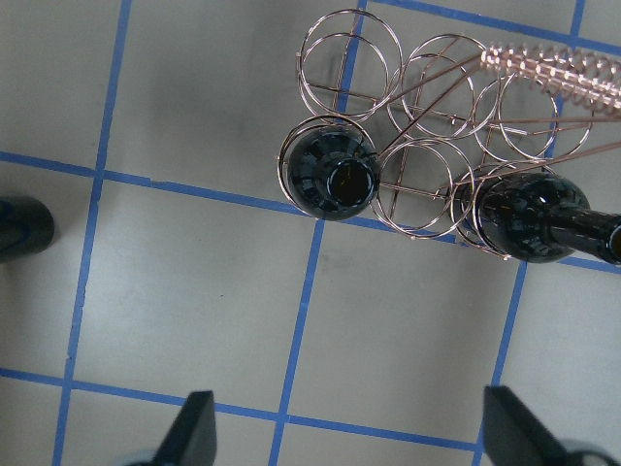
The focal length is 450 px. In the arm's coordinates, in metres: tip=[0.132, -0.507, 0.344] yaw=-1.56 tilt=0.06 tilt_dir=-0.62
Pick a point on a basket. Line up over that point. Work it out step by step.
Basket: at (426, 127)
Spot straight below the gripper: (313, 272)
Offset right in the picture ≈ 0.127 m
Offset up in the picture ≈ 0.158 m
Picture right, in the arm's axes = (cos(yaw), sin(yaw)) = (cos(-1.56), sin(-1.56)) = (0.011, -1.000)
Picture up, in the arm's axes = (-sin(yaw), cos(yaw)) = (1.000, 0.011)
Move = offset right * picture right + offset up * picture up = 0.127 * (0.011, -1.000) + 0.158 * (1.000, 0.011) = (0.159, -0.125) m
Target = tip + move = (0.132, -0.507) + (0.159, -0.125) = (0.291, -0.632) m
Length of the move = sqrt(0.159^2 + (-0.125)^2) = 0.202 m
Lined up before the move (within 0.02 m)? 0.202 >= 0.02, so no
